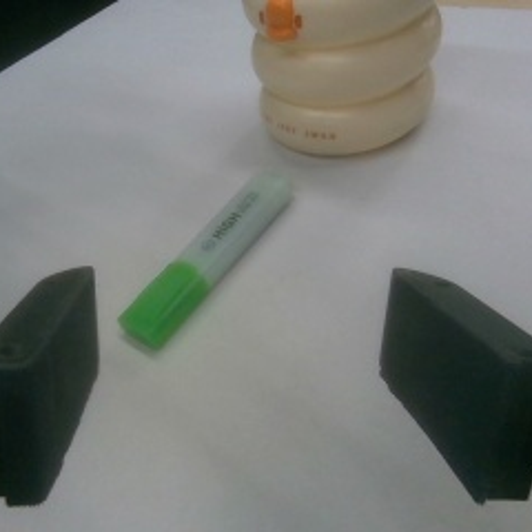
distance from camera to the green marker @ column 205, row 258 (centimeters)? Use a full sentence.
From where the picture was taken, the green marker @ column 205, row 258 is about 23 cm away.
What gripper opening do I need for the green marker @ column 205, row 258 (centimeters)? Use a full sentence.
The green marker @ column 205, row 258 has a width of 2 cm.
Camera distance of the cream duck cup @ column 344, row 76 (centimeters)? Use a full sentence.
The z-distance from the camera to the cream duck cup @ column 344, row 76 is 24 cm.
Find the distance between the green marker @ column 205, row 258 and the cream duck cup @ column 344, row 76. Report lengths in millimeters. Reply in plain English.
Straight-line distance, the green marker @ column 205, row 258 to the cream duck cup @ column 344, row 76: 116 mm.
